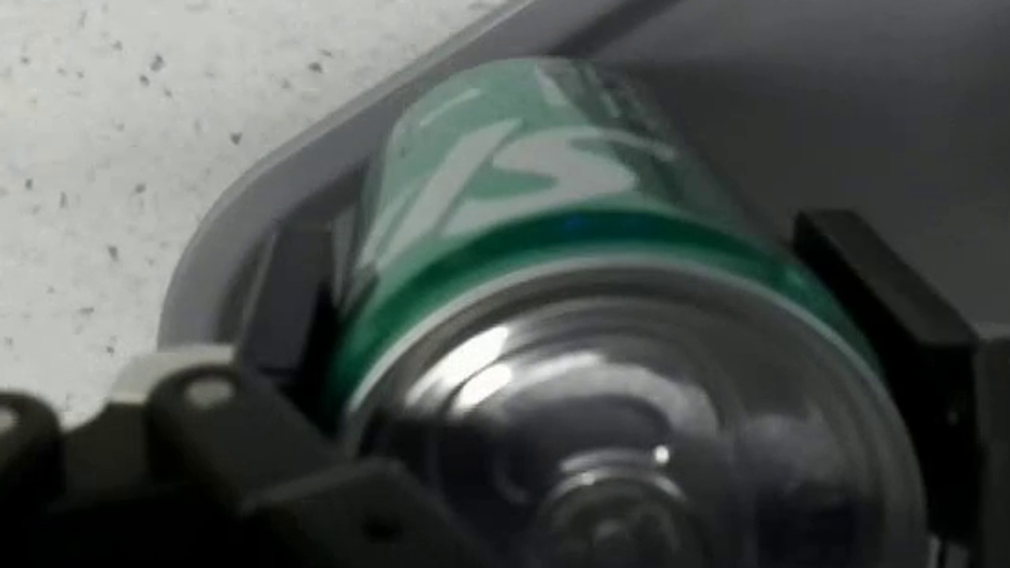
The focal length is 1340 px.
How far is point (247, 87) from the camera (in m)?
0.263
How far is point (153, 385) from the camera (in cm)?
12.7
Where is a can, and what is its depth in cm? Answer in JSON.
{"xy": [600, 361], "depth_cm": 13.0}
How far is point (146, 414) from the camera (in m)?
0.122
